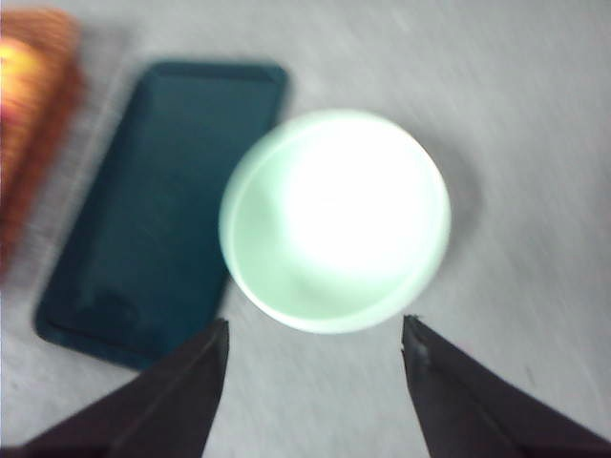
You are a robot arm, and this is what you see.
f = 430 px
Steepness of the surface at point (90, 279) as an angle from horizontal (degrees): 1°
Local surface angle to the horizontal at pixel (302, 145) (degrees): 71°
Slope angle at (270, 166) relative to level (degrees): 80°
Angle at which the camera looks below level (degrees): 66°
